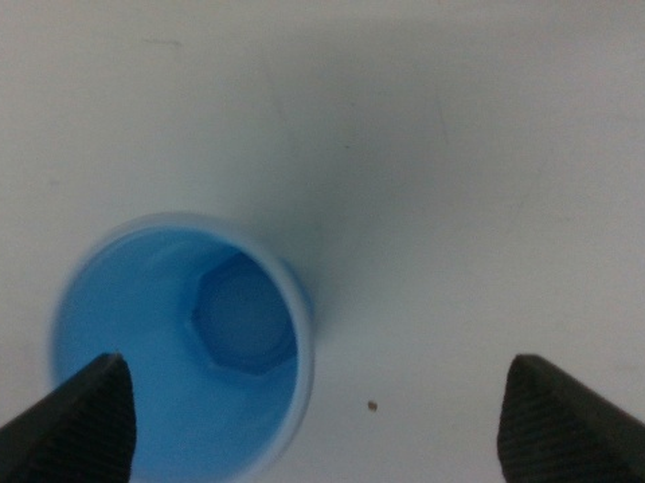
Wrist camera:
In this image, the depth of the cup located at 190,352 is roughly 0.222 m.
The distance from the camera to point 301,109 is 0.227 m.
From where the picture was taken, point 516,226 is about 0.218 m away.
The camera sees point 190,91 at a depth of 0.232 m.
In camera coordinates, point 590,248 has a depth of 0.215 m.
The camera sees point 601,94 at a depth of 0.216 m.
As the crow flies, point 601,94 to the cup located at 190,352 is 0.170 m.
